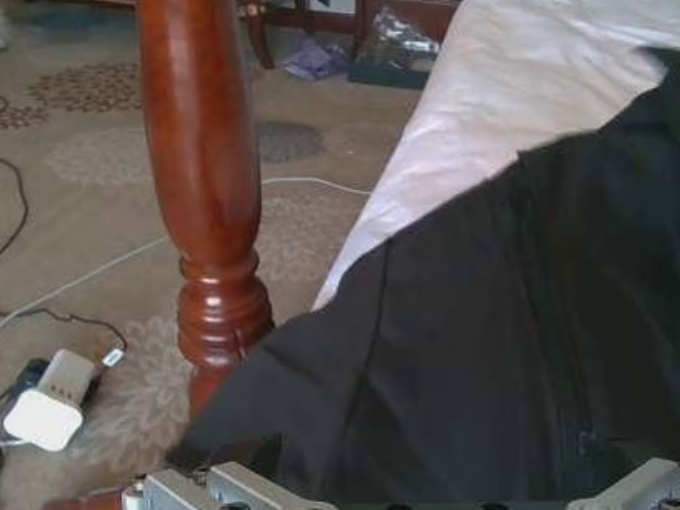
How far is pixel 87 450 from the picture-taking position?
1158 millimetres

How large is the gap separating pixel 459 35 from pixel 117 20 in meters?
2.864

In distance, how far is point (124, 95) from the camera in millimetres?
2626

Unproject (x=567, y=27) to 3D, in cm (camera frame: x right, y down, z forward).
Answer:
(41.3, -41.1, 118.0)

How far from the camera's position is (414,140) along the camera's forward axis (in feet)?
2.453

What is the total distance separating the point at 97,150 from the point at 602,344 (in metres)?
2.091

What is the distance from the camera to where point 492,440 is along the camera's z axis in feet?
0.982

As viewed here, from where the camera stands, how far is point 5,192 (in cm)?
193.4

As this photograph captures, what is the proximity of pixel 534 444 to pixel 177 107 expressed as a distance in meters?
0.405

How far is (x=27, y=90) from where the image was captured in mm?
2641

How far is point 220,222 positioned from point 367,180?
1.458 meters

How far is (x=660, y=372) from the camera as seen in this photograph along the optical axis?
332 millimetres

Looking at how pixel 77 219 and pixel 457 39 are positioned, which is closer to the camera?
pixel 457 39

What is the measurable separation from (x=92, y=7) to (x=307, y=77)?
1.554 meters

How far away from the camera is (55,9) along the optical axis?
3.676m

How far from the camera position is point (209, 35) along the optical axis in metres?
0.542

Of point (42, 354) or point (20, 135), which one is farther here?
point (20, 135)

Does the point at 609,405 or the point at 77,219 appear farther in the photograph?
the point at 77,219

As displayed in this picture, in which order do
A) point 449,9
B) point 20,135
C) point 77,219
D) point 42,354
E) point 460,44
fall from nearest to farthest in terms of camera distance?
point 460,44, point 42,354, point 77,219, point 20,135, point 449,9

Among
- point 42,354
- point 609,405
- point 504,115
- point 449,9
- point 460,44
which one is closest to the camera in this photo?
point 609,405

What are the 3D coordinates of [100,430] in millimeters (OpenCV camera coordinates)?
(-424, 315, 1193)

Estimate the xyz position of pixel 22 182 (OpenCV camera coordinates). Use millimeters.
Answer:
(-912, -206, 1996)

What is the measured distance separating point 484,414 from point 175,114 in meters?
0.379
